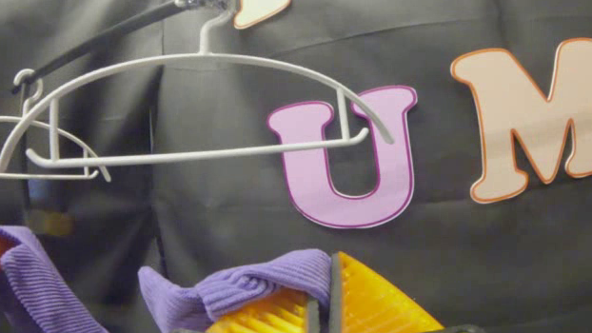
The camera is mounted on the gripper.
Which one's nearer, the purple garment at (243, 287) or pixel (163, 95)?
purple garment at (243, 287)

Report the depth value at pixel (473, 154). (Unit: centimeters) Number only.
46.7

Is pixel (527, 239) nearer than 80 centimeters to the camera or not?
yes

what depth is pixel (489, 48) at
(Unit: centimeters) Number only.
43.6

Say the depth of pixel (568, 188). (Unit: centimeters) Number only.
39.2

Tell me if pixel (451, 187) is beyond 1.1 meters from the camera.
no

